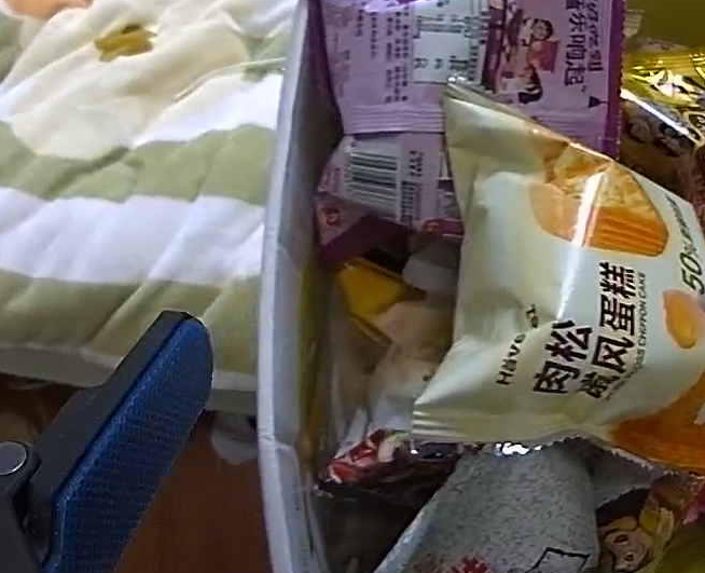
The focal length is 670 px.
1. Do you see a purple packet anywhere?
yes
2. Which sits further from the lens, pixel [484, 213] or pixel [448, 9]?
pixel [448, 9]
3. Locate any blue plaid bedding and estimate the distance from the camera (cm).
no blue plaid bedding visible
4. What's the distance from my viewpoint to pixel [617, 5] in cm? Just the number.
18.8
